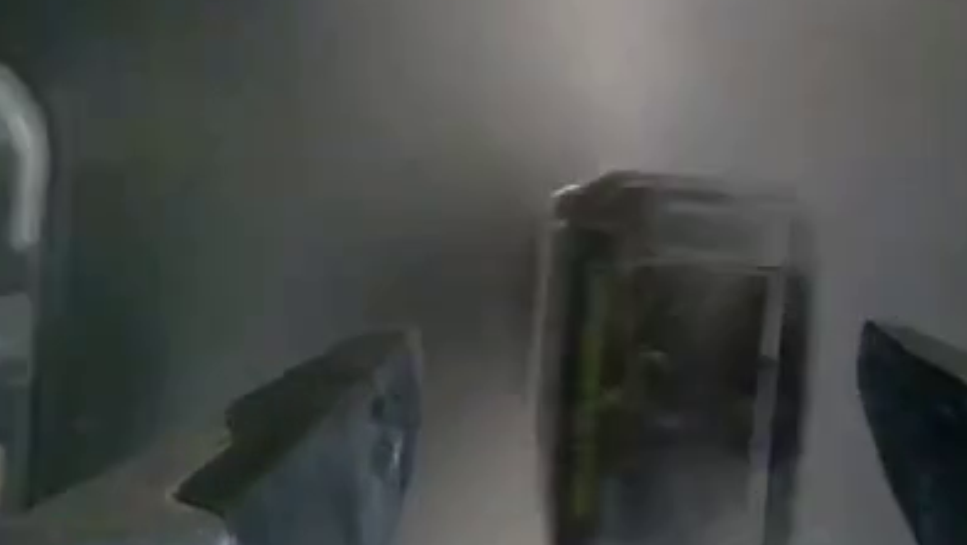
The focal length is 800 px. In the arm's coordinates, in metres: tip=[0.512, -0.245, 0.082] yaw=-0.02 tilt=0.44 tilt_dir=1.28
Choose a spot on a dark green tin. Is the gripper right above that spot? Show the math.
Dark green tin: at (669, 390)
Spot straight below the gripper: (643, 346)
Gap right in the image: about 0.002 m
Gap up in the image: about -0.005 m
Image right, in the arm's axes = (cos(yaw), sin(yaw)) = (cos(-0.02), sin(-0.02)) = (1.000, -0.020)
Image up, in the arm's axes = (-sin(yaw), cos(yaw)) = (0.020, 1.000)
Move = gap right * image right + gap up * image up = 0.002 * (1.000, -0.020) + (-0.005) * (0.020, 1.000) = (0.002, -0.005) m
Target = tip + move = (0.512, -0.245) + (0.002, -0.005) = (0.514, -0.250) m
Distance to move = sqrt(0.002^2 + (-0.005)^2) = 0.005 m
Lined up (within 0.02 m)? 0.005 < 0.02, so yes
